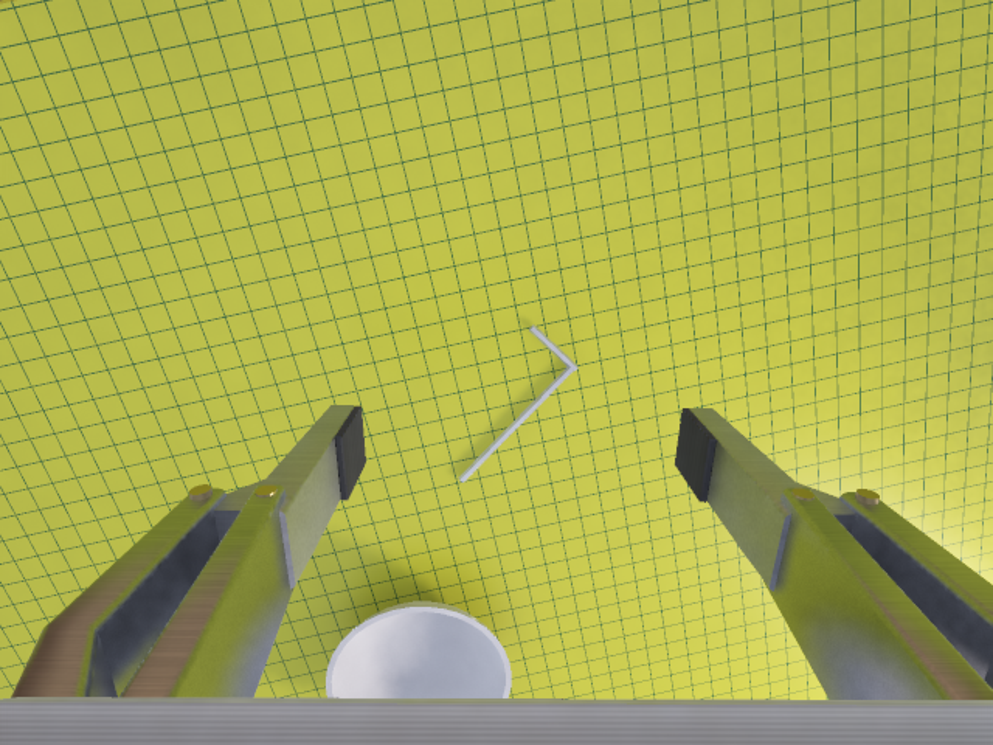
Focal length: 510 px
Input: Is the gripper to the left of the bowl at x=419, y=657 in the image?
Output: no
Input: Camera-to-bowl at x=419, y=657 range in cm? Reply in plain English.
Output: The bowl at x=419, y=657 sits 29.1cm from the camera.
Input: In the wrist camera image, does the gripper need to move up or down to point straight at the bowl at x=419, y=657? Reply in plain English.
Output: Aiming the end effector at the bowl at x=419, y=657 requires, in the camera image, a move down.
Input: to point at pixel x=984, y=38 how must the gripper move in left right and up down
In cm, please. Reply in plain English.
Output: To center pixel x=984, y=38 on the tool axis, the gripper moves 20.8cm right and 14.5cm up.
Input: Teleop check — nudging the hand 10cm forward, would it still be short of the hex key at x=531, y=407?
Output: no
